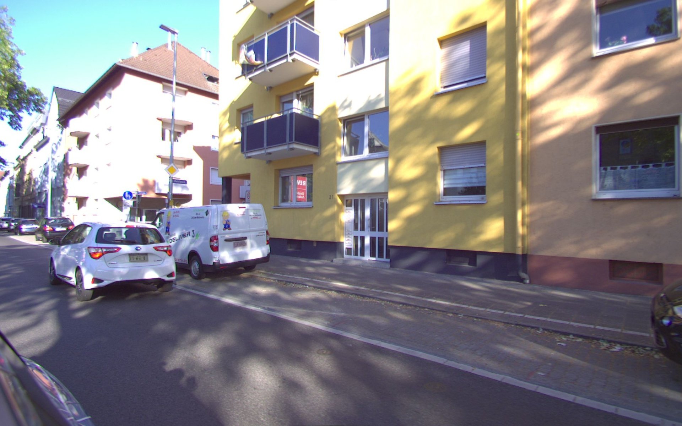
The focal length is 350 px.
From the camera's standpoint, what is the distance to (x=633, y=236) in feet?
21.8

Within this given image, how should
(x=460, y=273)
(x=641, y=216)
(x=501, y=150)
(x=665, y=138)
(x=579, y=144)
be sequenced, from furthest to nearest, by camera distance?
(x=665, y=138), (x=460, y=273), (x=501, y=150), (x=579, y=144), (x=641, y=216)

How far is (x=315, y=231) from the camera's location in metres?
12.1

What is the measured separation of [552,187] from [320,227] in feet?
22.3

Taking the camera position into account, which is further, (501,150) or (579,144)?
(501,150)

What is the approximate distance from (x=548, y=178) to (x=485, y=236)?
5.82 feet

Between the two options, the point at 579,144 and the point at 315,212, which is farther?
the point at 315,212

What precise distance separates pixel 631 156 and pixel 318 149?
29.6 feet

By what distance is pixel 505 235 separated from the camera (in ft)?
26.3

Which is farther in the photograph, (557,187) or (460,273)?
(460,273)

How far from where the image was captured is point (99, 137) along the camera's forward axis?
1150 inches

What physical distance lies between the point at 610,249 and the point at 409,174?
466 cm

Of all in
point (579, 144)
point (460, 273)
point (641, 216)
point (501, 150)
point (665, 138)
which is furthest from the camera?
point (665, 138)

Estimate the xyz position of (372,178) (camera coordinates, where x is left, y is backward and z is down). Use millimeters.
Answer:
(-1085, -10617, -977)

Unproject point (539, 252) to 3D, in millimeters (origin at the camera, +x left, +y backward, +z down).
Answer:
(-4415, -7666, 851)

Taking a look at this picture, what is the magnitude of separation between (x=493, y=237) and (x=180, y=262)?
22.4ft

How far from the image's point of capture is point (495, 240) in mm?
8153

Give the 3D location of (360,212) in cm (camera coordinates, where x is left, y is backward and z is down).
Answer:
(-78, -1137, 2)

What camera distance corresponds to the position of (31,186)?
5610 cm

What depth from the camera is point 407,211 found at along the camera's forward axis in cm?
974

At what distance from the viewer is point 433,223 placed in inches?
363

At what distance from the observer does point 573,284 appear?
723 cm

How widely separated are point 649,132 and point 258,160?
12663 mm
